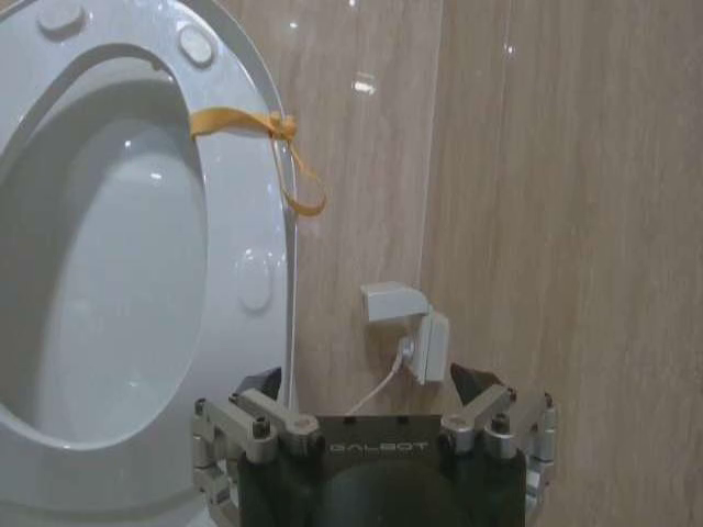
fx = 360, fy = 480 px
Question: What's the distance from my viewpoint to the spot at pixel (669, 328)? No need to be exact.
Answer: Around 308 mm

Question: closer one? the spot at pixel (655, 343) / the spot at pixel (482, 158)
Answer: The spot at pixel (655, 343)

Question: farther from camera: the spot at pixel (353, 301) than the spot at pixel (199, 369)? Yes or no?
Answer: Yes

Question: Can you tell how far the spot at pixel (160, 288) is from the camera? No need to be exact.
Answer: Around 411 mm

